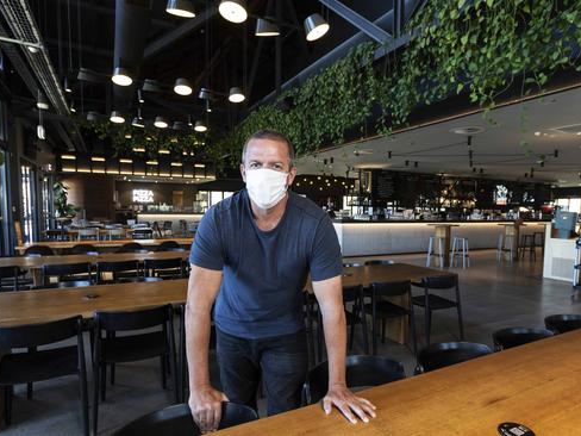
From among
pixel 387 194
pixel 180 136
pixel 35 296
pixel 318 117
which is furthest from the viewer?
pixel 387 194

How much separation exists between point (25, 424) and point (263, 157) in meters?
2.54

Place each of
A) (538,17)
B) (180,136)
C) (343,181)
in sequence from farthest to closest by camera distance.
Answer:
(343,181)
(180,136)
(538,17)

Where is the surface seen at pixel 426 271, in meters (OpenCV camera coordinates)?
(1.60, 0.62, 4.10)

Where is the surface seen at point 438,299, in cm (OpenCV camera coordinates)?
(163, 90, 386)

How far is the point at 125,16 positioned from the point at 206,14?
1402 mm

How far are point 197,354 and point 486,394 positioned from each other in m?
1.10

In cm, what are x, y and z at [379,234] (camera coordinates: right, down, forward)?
(243, 44, 968)

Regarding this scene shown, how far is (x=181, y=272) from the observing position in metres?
5.22

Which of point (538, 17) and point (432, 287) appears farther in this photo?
point (432, 287)

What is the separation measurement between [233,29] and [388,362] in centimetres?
815

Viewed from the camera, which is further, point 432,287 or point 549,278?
point 549,278

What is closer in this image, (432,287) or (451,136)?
(432,287)

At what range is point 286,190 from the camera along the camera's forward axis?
1520 millimetres

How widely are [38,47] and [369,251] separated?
7802mm

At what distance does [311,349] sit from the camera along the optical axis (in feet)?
11.1

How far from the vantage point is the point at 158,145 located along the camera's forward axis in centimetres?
1005

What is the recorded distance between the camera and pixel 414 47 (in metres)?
3.83

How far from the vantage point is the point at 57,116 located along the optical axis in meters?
8.79

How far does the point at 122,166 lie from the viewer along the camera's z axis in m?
14.1

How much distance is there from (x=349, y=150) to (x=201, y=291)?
7.53 meters

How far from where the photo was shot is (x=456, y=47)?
10.3ft

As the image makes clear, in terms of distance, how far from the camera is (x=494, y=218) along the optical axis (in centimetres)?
1138
